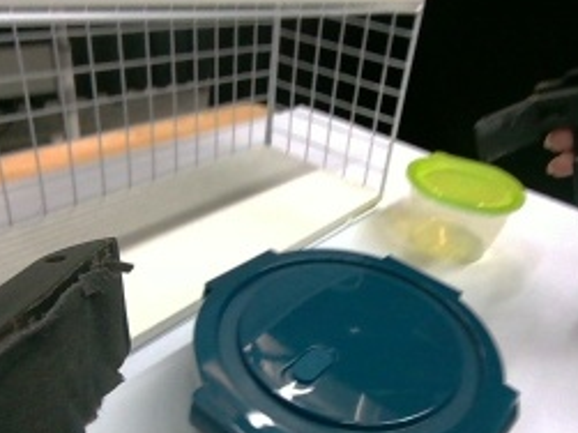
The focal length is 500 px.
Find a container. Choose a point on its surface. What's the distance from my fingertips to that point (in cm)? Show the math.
Where the fingertips would meet: at (365, 275), depth ~ 11.4 cm
Container: at (353, 365), depth ~ 22.4 cm
Ahead = object depth - fingertip depth = 22.4 - 11.4 = 11.0 cm
Right of the fingertips ~ 0.4 cm
Down from the fingertips ~ 4.7 cm
Straight-line distance = sqrt(ahead**2 + right**2 + down**2) = sqrt(11.0**2 + 0.4**2 + 4.7**2) = 12.0 cm
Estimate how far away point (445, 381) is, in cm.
22.4
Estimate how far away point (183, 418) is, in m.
0.267
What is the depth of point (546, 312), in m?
0.397
